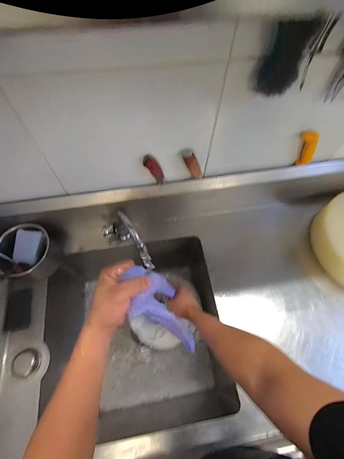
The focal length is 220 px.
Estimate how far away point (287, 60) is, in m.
0.372
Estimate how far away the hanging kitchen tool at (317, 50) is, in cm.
40.4
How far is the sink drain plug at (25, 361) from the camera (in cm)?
60.2
